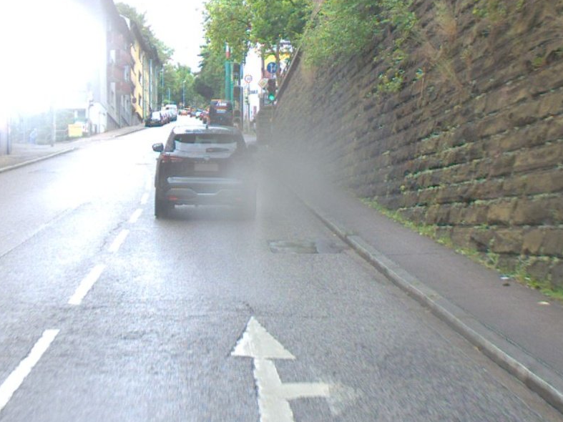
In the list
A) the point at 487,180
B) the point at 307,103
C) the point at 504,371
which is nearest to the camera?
the point at 504,371

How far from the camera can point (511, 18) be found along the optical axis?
46.4ft

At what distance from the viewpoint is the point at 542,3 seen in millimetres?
13073

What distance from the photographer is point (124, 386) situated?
7.21m

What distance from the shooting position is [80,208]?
22143mm

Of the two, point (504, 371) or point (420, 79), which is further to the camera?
point (420, 79)

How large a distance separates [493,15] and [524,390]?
26.3 feet

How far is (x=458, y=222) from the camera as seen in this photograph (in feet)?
50.2

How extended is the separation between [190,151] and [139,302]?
9165 mm

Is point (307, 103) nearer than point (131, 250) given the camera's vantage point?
No

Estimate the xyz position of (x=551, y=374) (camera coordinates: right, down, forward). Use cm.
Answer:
(170, 97, 741)

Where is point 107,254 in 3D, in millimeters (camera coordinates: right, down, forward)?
(-2189, 515, 14496)

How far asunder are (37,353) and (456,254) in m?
7.01

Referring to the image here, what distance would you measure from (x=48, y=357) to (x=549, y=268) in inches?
205

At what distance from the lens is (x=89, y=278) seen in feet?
40.1

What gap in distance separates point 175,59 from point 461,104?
17.8 ft

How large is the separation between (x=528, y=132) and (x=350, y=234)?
16.2 ft

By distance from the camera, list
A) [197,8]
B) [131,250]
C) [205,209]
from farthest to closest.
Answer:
[197,8], [205,209], [131,250]

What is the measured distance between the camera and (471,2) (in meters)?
16.8

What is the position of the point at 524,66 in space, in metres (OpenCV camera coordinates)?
(2.79, -1.58, 13.36)

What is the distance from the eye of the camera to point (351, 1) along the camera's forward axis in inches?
1046

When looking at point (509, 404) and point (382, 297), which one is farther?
point (382, 297)

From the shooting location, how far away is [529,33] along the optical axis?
1343 centimetres
